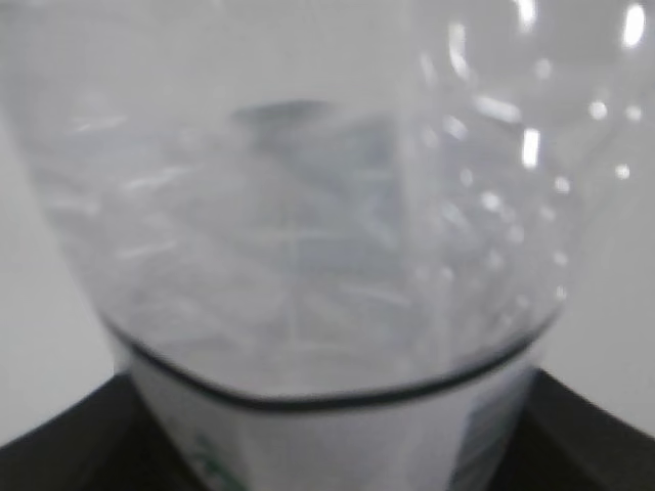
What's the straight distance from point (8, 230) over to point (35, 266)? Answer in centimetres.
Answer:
Around 3.2 cm.
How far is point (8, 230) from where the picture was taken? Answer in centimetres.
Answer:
Maybe 32.2 cm.
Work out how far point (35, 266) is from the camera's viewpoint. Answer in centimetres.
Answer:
34.1 cm.
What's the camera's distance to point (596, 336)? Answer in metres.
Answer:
About 0.313 m from the camera.
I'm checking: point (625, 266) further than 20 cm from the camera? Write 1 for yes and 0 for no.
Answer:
1
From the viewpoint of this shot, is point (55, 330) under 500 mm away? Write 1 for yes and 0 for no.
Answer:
1
